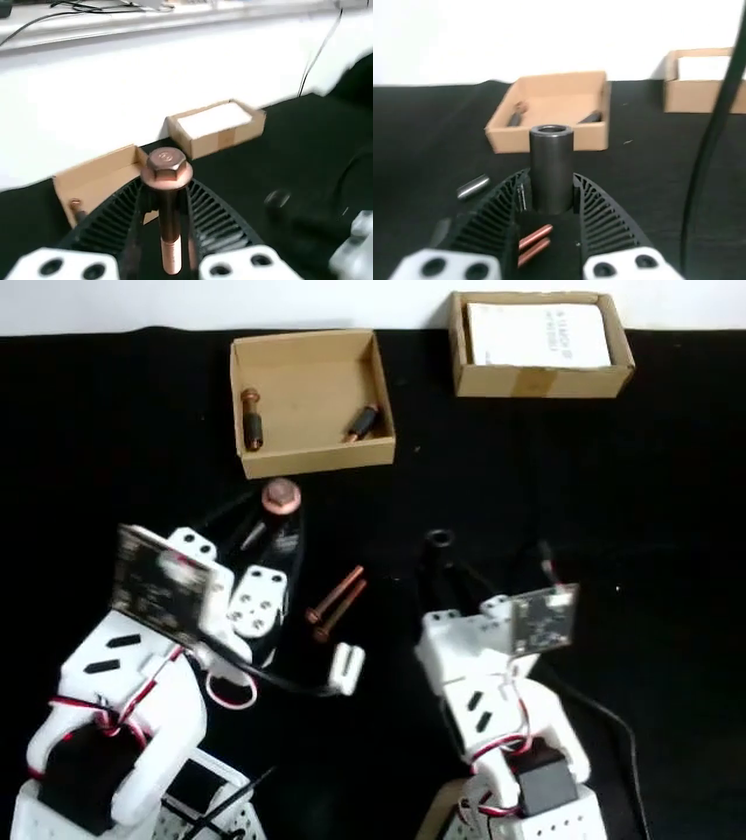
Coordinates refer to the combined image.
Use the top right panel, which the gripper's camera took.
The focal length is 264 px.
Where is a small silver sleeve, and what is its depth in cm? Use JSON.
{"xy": [473, 187], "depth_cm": 32.5}
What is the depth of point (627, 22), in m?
0.42
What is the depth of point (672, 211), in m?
0.26
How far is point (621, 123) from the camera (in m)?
0.39
